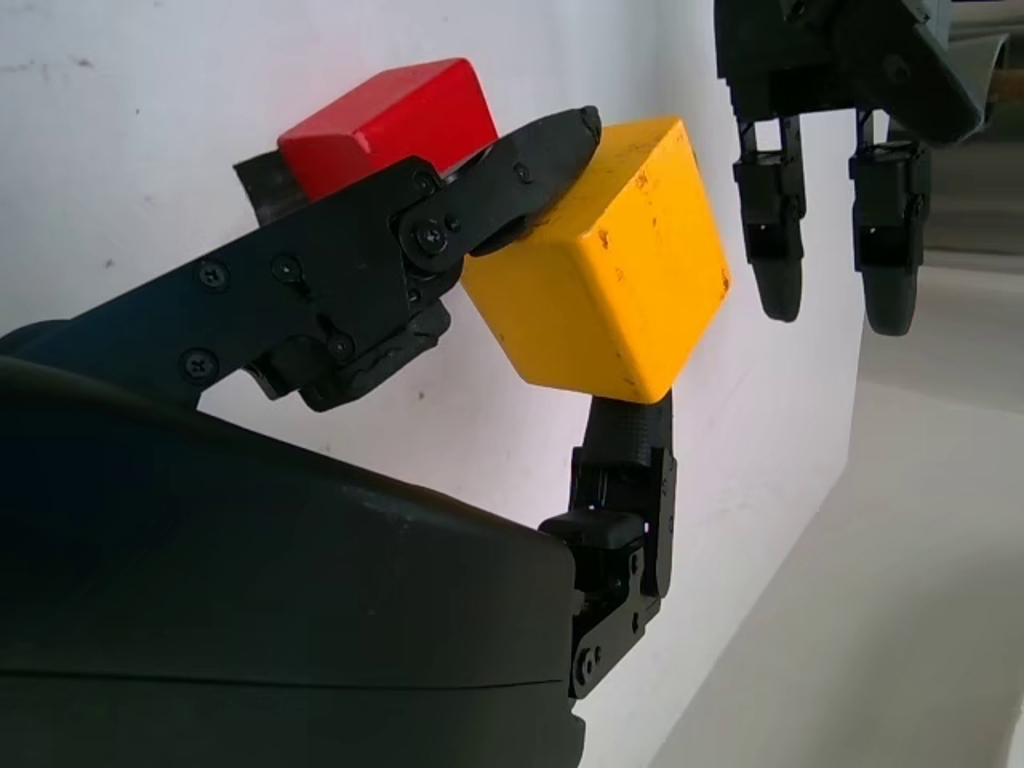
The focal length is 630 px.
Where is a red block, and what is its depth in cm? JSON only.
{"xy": [424, 111], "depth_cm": 18.0}
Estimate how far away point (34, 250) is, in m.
0.160
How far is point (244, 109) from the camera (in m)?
0.188
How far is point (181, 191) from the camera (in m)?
0.181
